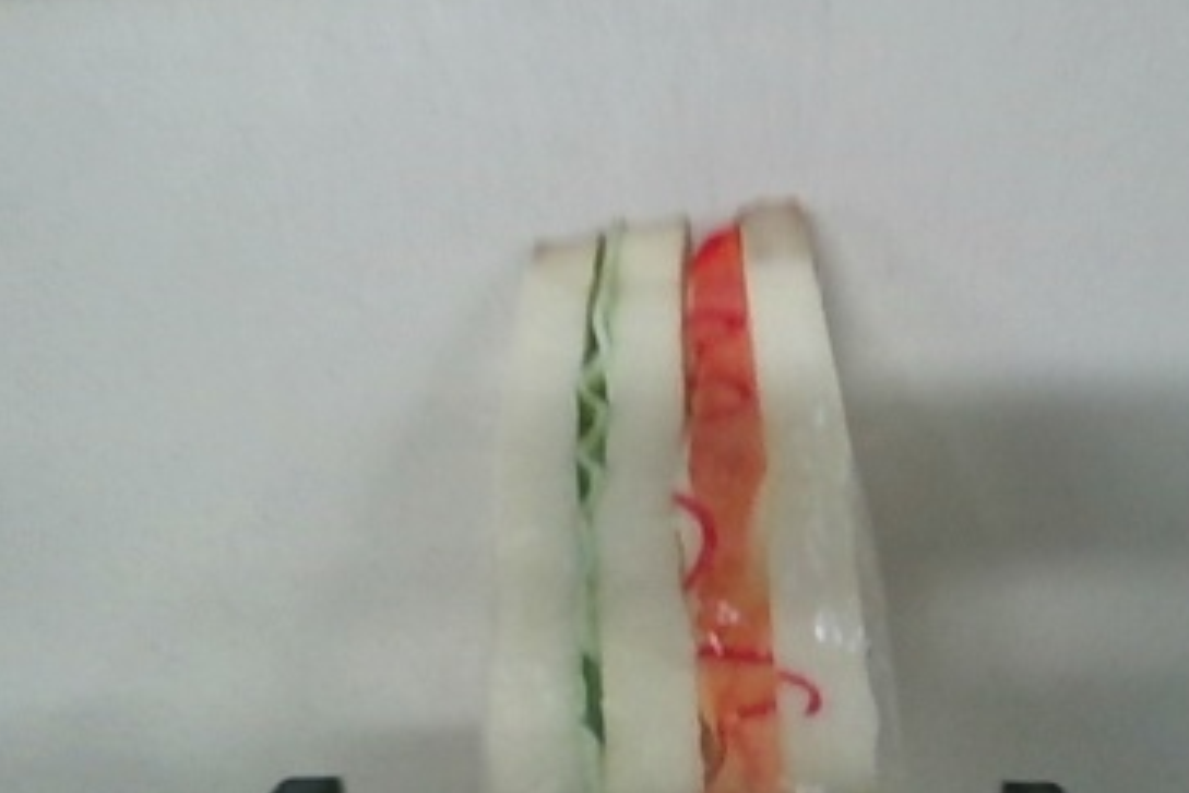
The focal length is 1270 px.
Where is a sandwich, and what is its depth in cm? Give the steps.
Pixel: (686, 689)
Edge pixels: (486, 689), (882, 689)
Span in pixels = 882 − 486 = 396 px
True span ≈ 4.8 cm
Distance from the camera = focal length × true span ÷ span in pixels = 1270 × 4.8 ÷ 396 = 15.4 cm
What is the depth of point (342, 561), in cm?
22.1
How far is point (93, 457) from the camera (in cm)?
21.7
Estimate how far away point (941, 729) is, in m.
0.23
